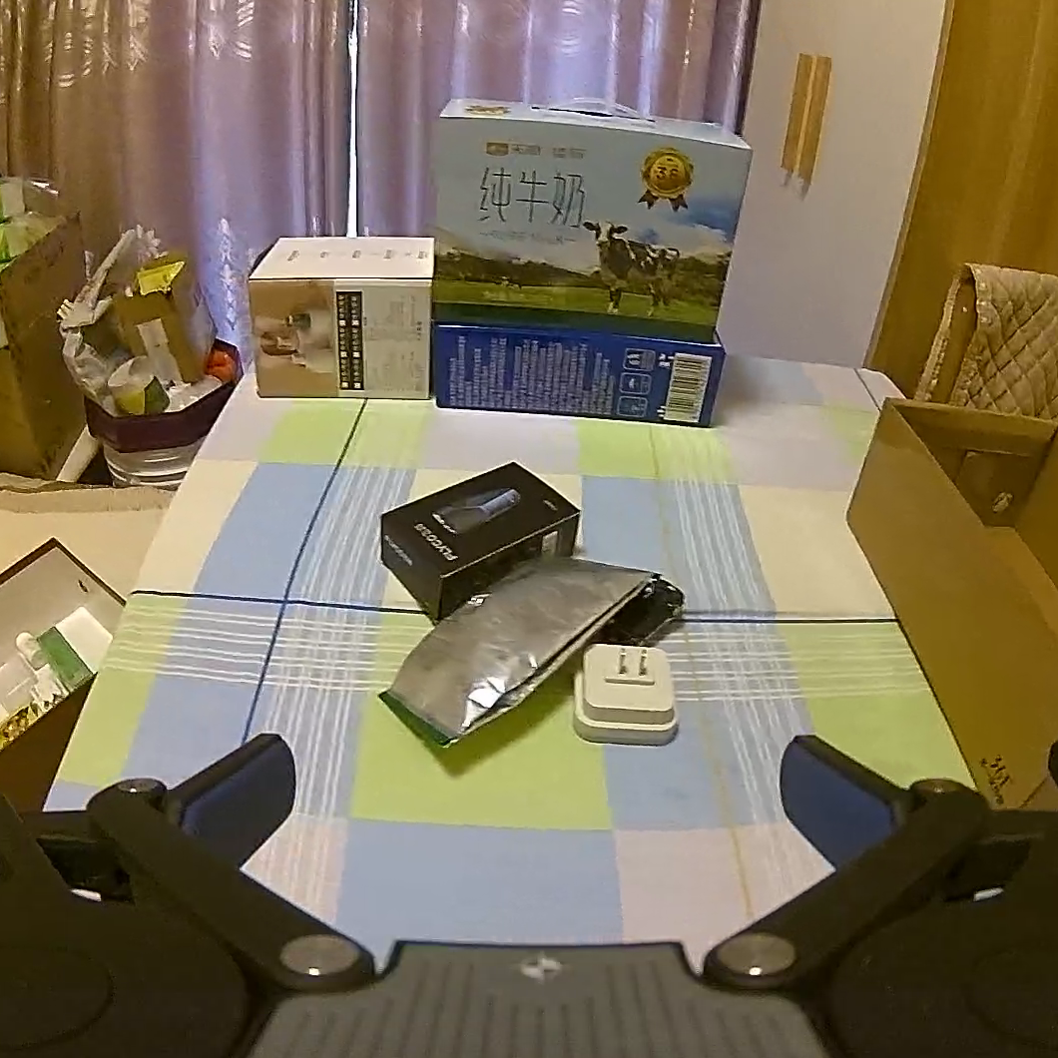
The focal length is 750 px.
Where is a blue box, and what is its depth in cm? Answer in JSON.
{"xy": [578, 375], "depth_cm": 71.4}
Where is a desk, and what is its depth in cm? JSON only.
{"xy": [481, 857], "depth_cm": 38.4}
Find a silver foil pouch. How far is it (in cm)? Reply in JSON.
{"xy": [513, 655], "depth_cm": 44.5}
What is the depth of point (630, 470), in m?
0.679
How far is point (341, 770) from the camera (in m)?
0.419
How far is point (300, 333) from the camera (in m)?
0.683
